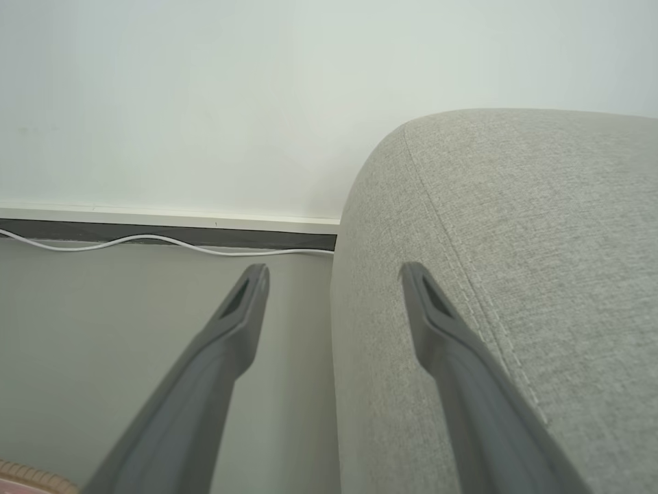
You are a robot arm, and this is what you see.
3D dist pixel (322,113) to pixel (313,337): 11.7in
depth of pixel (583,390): 4.4in
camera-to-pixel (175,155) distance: 19.2in
